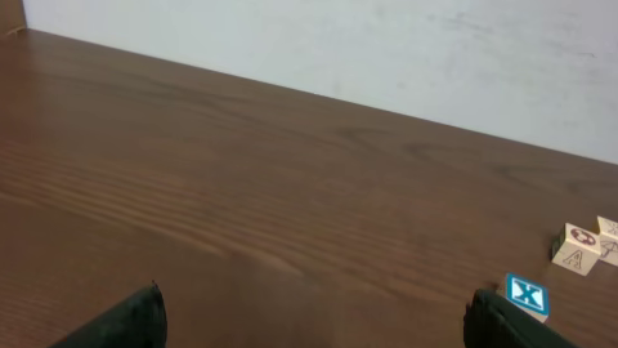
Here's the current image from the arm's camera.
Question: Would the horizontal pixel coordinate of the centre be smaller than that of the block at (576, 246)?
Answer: Yes.

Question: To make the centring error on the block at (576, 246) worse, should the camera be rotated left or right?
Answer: Left.

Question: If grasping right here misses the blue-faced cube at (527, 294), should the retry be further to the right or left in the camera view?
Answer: Right.

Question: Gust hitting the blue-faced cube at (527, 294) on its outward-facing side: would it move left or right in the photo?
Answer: Left.

